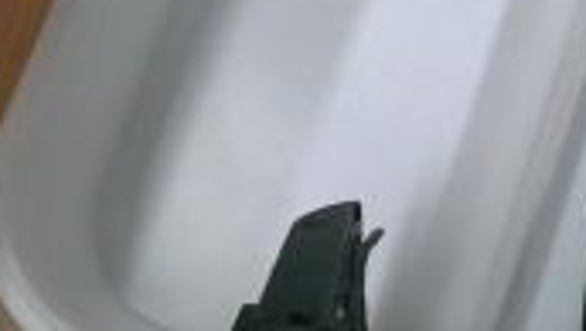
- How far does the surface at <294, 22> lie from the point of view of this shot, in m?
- Maybe 0.144 metres.
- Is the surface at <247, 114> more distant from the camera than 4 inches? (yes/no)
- yes
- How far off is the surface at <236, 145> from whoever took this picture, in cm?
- It's 14.1 centimetres away.
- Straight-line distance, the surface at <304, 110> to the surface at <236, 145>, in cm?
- About 1.4 centimetres.
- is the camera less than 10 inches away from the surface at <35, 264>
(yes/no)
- yes
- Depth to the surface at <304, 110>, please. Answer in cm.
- Looks like 14.1 centimetres.
